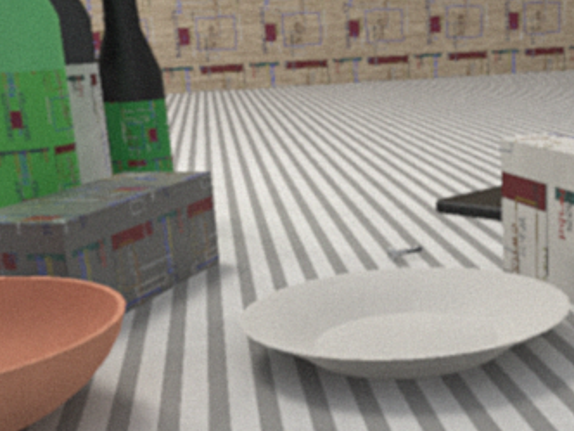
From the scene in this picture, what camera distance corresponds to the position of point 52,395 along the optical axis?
424 mm

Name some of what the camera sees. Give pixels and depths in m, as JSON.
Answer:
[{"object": "box", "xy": [101, 234], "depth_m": 0.626}, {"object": "bottle", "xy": [2, 49], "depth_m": 0.708}]

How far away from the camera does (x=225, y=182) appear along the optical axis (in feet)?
3.931

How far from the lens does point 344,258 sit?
75.7 centimetres

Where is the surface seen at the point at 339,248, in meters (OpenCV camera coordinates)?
(0.042, 0.026, 0.795)

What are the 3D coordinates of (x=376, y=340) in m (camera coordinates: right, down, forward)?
(0.048, 0.068, 0.538)

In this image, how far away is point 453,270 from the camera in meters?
0.605

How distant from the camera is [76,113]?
84.0cm

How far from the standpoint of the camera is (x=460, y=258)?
0.728m

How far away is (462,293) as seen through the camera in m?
0.587

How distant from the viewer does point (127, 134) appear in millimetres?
905
